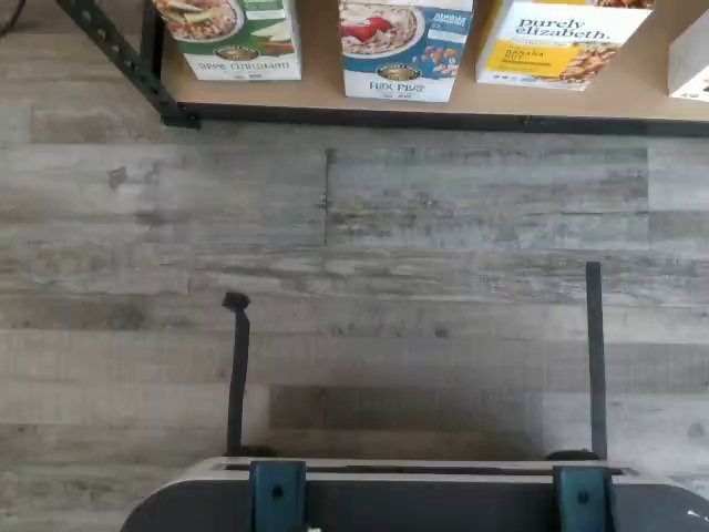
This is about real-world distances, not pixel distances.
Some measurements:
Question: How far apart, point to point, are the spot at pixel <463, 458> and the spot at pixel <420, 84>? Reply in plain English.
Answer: The distance from the spot at pixel <463, 458> to the spot at pixel <420, 84> is 0.462 m.

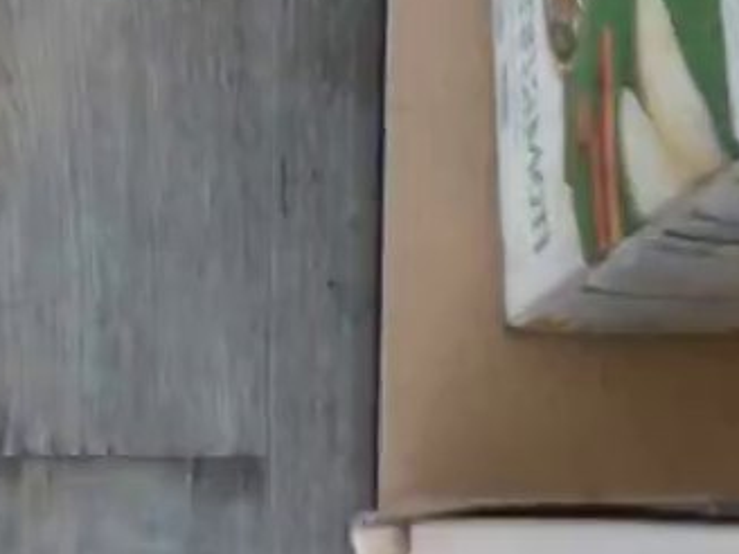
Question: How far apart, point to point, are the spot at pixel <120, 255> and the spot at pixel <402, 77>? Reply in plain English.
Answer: The distance from the spot at pixel <120, 255> to the spot at pixel <402, 77> is 0.114 m.

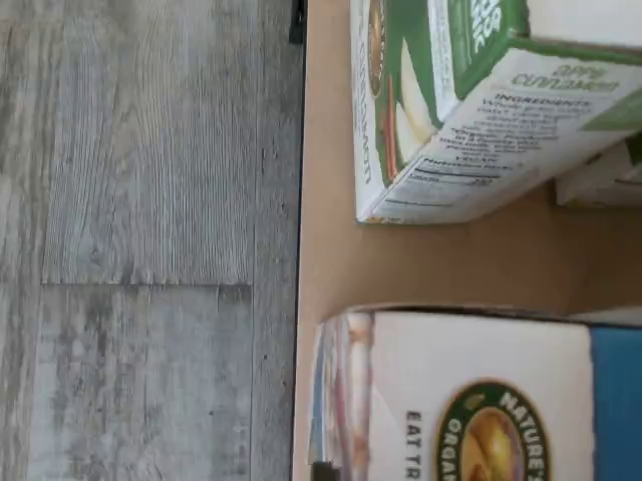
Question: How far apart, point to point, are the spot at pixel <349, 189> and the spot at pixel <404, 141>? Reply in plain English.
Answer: The distance from the spot at pixel <349, 189> to the spot at pixel <404, 141> is 0.117 m.

